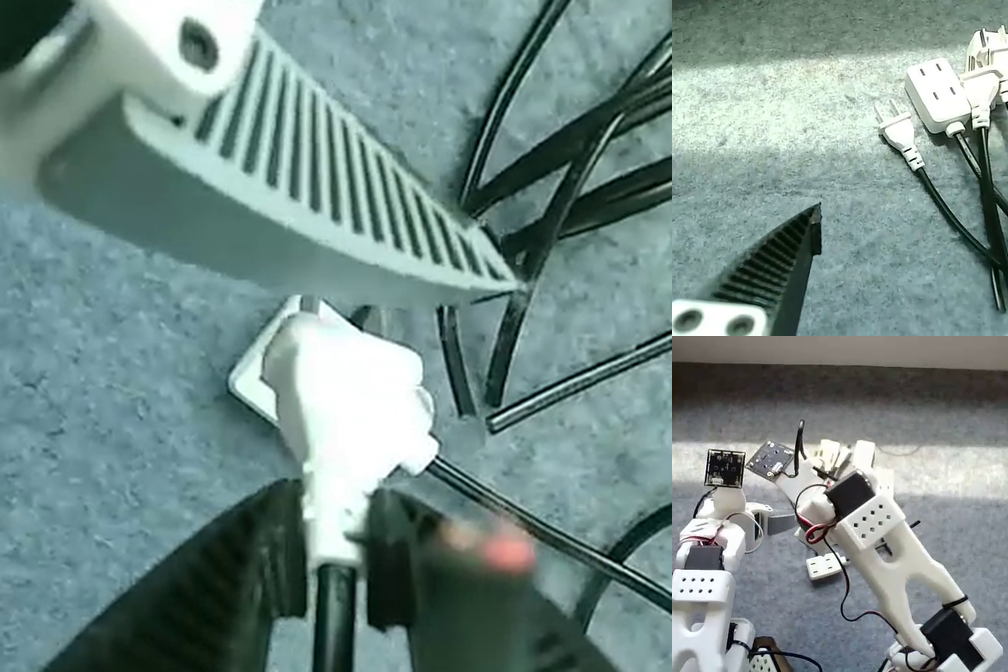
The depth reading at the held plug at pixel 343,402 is 14cm.
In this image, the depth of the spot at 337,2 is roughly 22cm.
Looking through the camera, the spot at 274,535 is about 12cm away.
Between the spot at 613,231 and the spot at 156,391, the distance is 13cm.
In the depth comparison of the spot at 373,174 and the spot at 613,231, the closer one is the spot at 373,174.
